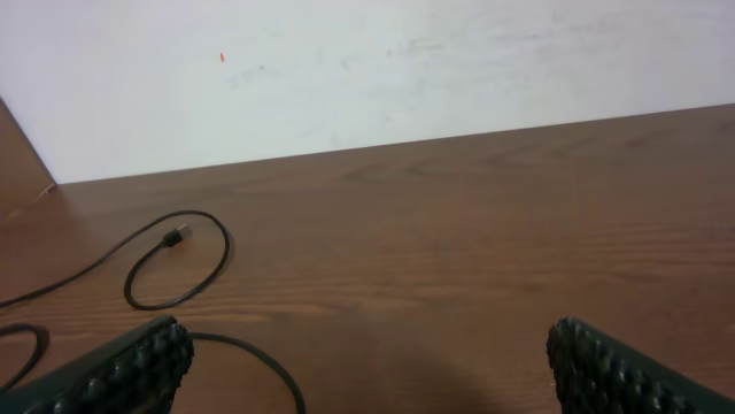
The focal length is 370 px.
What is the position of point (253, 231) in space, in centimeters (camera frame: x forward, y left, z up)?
(44.2, 13.9, -2.9)

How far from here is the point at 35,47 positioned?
520 millimetres

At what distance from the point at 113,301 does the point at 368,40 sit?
445 mm

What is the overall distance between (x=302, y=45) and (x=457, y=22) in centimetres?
22.0

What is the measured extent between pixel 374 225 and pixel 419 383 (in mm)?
194

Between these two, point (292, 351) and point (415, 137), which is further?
point (415, 137)

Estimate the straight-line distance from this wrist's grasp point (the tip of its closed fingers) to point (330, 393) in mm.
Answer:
193

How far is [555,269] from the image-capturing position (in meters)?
0.330

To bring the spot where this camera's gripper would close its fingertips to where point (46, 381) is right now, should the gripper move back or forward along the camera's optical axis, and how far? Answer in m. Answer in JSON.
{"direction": "back", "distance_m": 0.033}

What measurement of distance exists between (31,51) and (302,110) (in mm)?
384

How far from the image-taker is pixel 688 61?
1.831 feet

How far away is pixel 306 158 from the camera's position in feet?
1.971

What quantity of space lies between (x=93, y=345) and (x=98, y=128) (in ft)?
1.321

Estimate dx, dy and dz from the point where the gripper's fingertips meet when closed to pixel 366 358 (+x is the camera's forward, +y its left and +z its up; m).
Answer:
(0.185, 0.002, -0.080)

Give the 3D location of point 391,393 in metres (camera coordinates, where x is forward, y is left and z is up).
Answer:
(0.254, -0.014, -0.128)

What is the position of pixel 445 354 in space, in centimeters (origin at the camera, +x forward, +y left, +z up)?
(27.4, -5.5, -10.9)

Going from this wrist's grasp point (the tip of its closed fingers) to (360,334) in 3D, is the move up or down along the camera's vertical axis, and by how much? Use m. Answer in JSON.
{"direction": "down", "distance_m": 0.068}

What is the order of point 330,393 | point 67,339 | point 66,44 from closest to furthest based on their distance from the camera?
point 330,393, point 67,339, point 66,44

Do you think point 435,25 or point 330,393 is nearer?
point 330,393

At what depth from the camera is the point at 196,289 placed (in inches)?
14.44

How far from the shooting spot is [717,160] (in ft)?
1.466

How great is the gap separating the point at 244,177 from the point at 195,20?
0.737 ft

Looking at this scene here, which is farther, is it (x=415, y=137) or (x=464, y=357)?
(x=415, y=137)

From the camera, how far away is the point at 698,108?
22.69 inches

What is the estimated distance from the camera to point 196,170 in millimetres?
614

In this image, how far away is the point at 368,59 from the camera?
54.1 cm

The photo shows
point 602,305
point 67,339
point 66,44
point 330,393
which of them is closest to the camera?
point 330,393
